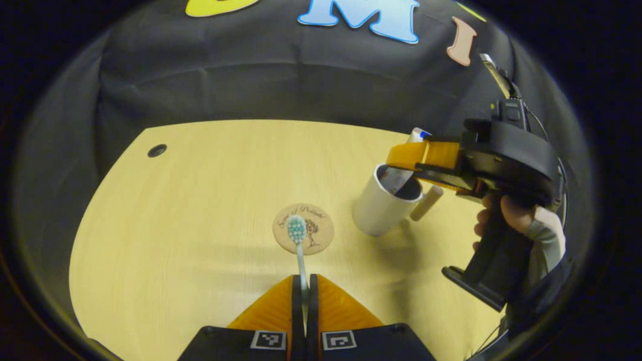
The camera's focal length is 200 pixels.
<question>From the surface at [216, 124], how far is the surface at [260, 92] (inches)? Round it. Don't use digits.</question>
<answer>Nine inches</answer>
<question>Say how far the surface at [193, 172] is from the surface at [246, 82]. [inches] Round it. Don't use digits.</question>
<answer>Eighteen inches</answer>
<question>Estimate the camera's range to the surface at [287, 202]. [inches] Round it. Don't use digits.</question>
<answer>Fifteen inches</answer>
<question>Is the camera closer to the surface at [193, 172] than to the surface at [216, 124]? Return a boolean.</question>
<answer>True</answer>
